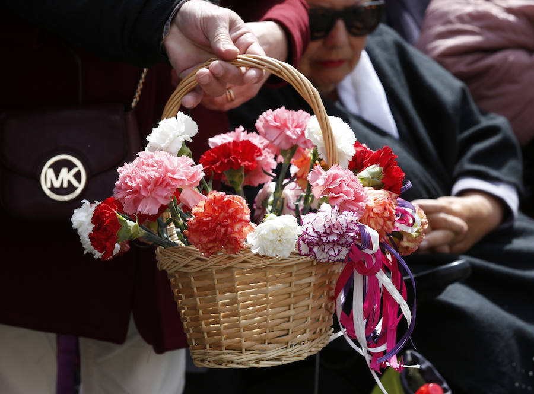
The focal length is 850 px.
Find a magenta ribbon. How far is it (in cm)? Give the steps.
Position in the image: (374, 300)
Edges: (362, 228), (390, 364)
Size in pixels = sqrt((390 - 362)^2 + (364 - 228)^2) = 139 px
Actual size ≈ 15.1 cm
Depth = focal length * actual size / size in pixels = 850 * 15.1 / 139 = 92.3 cm
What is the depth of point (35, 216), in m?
1.04
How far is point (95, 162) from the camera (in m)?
1.04
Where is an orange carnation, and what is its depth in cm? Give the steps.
Position in the image: (219, 223)
Edges: (190, 242), (248, 206)
Size in pixels = sqrt((248 - 190)^2 + (242 - 206)^2) = 68 px
Actual size ≈ 6.9 cm
Depth = focal length * actual size / size in pixels = 850 * 6.9 / 68 = 86.2 cm
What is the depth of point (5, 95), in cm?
105.1
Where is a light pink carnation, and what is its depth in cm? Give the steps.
Position in the image: (153, 180)
Edges: (114, 196), (199, 165)
Size in pixels = sqrt((199 - 114)^2 + (196 - 165)^2) = 90 px
Actual size ≈ 9.3 cm
Depth = focal length * actual size / size in pixels = 850 * 9.3 / 90 = 87.8 cm
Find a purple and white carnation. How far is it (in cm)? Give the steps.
Position in the image: (328, 234)
Edges: (299, 251), (357, 216)
Size in pixels = sqrt((357 - 299)^2 + (251 - 216)^2) = 68 px
Actual size ≈ 6.9 cm
Depth = focal length * actual size / size in pixels = 850 * 6.9 / 68 = 86.2 cm
